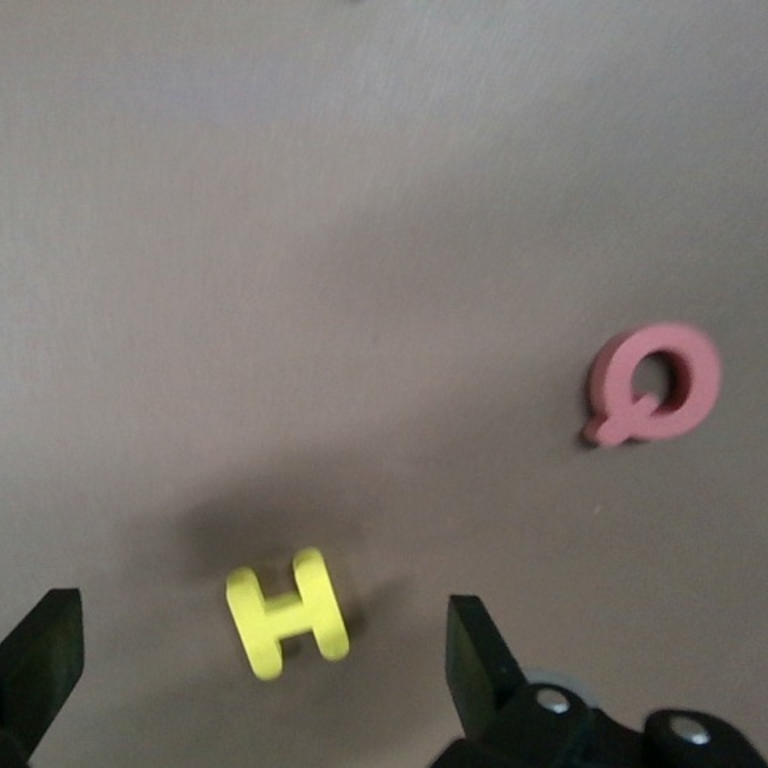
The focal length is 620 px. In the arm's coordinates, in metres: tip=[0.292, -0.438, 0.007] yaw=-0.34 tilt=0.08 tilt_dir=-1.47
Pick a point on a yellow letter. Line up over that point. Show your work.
Yellow letter: at (264, 620)
Spot straight below the gripper: (266, 607)
Error right in the picture ~ -0.001 m
Error up in the picture ~ -0.003 m
Picture right, in the arm's axes = (cos(yaw), sin(yaw)) = (cos(-0.34), sin(-0.34)) = (0.943, -0.333)
Picture up, in the arm's axes = (-sin(yaw), cos(yaw)) = (0.333, 0.943)
Move = error right * picture right + error up * picture up = -0.001 * (0.943, -0.333) + (-0.003) * (0.333, 0.943) = (-0.002, -0.002) m
Target = tip + move = (0.292, -0.438) + (-0.002, -0.002) = (0.290, -0.440) m
Distance to move = sqrt((-0.002)**2 + (-0.002)**2) = 0.003 m
Lined up before the move (within 0.02 m)? 0.003 < 0.02, so yes
